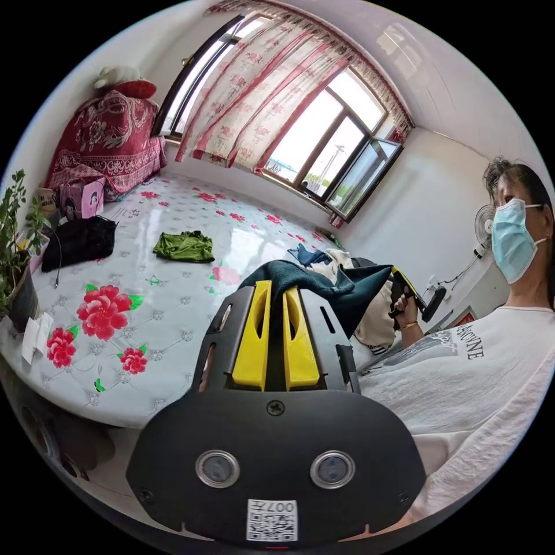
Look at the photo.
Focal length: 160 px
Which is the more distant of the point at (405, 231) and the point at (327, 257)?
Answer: point at (405, 231)
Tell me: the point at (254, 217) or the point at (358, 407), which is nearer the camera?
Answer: point at (358, 407)
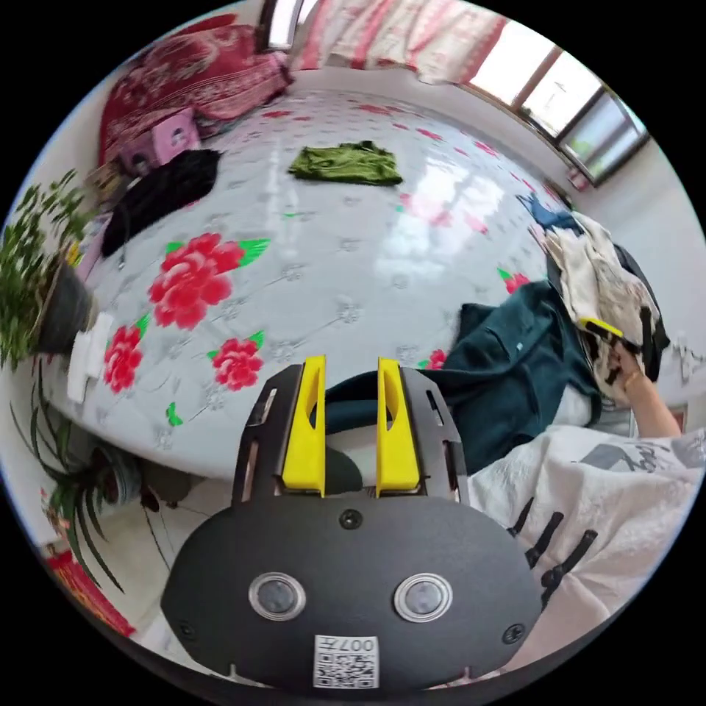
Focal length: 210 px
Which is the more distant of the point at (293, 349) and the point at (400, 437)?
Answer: point at (293, 349)
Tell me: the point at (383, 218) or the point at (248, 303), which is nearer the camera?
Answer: point at (248, 303)
